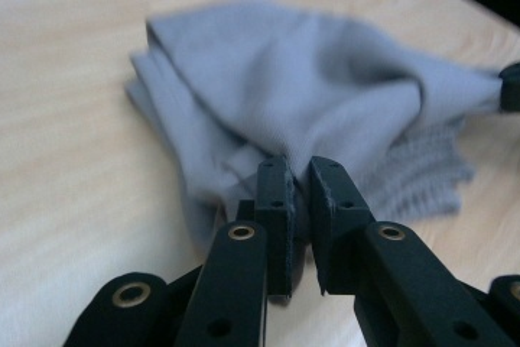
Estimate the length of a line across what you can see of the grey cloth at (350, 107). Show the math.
Real size: about 18.3 cm
Endpoints: (161, 134), (500, 86)
Size in pixels = sqrt((500 - 161)^2 + (134 - 86)^2) = 342 px
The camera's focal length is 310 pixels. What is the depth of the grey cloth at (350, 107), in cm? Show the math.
Depth = focal length * real size / size in pixels = 310 * 18.3 / 342 = 16.6 cm
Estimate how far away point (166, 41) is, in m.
0.181
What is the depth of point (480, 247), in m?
0.181
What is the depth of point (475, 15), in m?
0.383
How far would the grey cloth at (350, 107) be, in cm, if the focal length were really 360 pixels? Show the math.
Depth = focal length * real size / size in pixels = 360 * 18.3 / 342 = 19.3 cm
